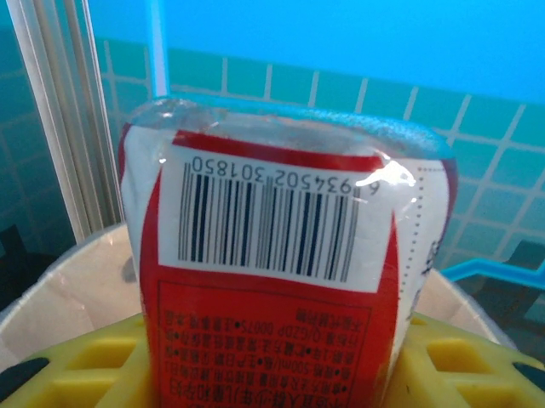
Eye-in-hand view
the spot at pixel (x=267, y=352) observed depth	63 mm
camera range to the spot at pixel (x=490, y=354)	66 mm
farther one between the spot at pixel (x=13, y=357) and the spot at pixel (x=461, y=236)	the spot at pixel (x=461, y=236)
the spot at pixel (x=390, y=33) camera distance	233 mm
